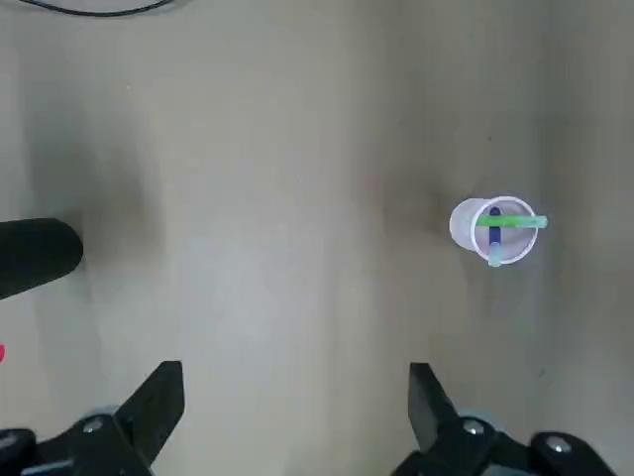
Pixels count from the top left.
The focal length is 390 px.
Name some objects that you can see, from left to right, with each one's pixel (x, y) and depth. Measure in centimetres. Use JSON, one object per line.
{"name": "black cylinder", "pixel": [34, 253], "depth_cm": 48.1}
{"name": "green marker", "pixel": [485, 220], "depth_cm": 54.0}
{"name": "blue marker", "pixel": [494, 247], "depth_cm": 52.8}
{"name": "white plastic cup", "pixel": [516, 243], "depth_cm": 53.1}

